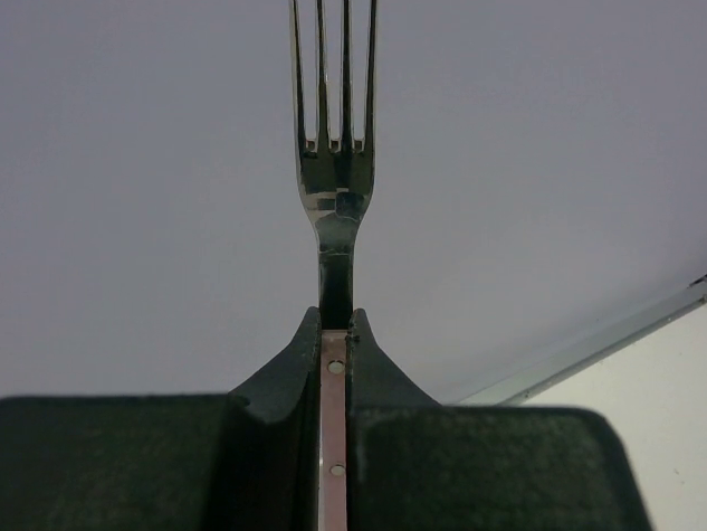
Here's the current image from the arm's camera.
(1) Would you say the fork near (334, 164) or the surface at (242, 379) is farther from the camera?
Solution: My answer is the surface at (242, 379).
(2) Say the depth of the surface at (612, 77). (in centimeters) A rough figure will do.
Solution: Roughly 31 cm from the viewpoint.
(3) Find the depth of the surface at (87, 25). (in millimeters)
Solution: It's 164 mm away.
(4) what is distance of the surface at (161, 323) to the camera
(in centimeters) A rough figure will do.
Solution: Estimated at 24 cm.
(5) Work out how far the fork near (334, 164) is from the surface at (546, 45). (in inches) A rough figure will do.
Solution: I get 9 in.
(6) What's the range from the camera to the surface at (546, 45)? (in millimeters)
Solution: The camera is 270 mm from the surface at (546, 45).
